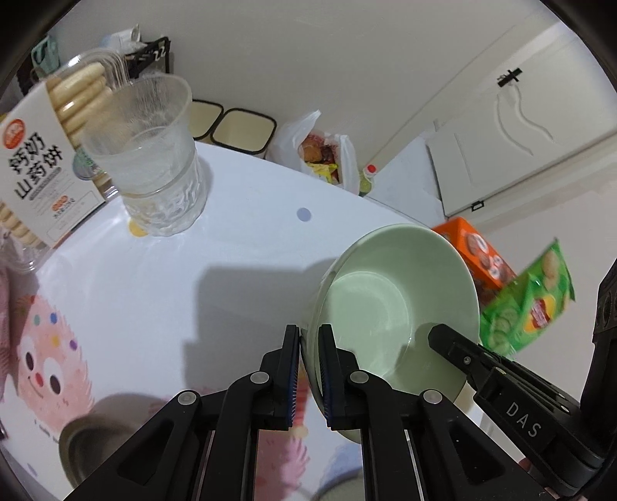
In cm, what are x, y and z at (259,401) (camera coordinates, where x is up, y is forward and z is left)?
(-4.4, 7.0, 1.7)

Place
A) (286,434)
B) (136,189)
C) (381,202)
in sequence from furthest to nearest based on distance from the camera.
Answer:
(381,202), (286,434), (136,189)

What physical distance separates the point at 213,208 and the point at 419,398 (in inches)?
8.32

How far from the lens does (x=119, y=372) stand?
0.474 feet

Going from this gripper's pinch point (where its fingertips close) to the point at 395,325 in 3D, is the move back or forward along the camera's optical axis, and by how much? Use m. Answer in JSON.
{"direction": "forward", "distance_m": 0.033}

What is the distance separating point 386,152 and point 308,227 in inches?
31.79

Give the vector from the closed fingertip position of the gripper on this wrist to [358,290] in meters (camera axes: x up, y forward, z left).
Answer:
(0.022, 0.027, -0.033)

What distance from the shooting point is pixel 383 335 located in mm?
160

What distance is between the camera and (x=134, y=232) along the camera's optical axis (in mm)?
173

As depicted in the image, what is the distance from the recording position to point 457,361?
0.385ft

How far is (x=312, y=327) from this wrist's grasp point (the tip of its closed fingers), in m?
0.042

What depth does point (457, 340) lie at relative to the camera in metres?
0.122

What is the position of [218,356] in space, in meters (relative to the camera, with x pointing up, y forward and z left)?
(-0.072, 0.180, 0.076)

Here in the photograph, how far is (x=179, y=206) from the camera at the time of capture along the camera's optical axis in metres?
0.162

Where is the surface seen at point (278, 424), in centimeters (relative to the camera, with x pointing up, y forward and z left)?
(-5.0, 6.5, 1.0)

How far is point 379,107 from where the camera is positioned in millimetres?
634

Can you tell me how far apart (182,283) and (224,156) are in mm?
135

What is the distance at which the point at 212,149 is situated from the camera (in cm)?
21.2

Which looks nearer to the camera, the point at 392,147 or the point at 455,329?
the point at 455,329

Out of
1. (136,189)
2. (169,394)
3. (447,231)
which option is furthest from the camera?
(447,231)

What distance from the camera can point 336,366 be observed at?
0.083 m

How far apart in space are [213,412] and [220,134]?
2.930ft

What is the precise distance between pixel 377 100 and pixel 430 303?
2.457 feet

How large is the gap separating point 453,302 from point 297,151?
2.282 ft

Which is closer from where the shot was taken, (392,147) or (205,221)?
(205,221)

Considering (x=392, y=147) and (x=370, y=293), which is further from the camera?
(x=392, y=147)

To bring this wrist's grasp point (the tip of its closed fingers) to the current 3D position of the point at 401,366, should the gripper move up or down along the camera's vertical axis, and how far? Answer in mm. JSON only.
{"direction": "down", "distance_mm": 37}
